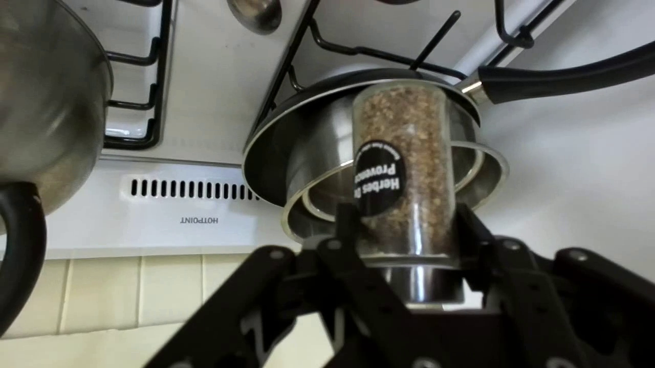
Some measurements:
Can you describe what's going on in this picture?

A black gripper is holding a clear jar of dried herbs above a white stove. Metal pots and pans with black handles sit on and around the dark burner grates. The view appears upside down, with pale cream surfaces at the lower left.

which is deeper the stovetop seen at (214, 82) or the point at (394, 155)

The stovetop seen at (214, 82), I'd say.

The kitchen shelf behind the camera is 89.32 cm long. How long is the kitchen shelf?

89.32 cm

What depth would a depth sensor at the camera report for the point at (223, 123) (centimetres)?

45.5 cm, roughly.

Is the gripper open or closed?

It is closed around an object it is holding.

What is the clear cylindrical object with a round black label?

It is a jar of dried herbs, labelled as Herbes de Provence.

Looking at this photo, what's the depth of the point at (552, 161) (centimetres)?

It's roughly 47.2 cm from the lens.

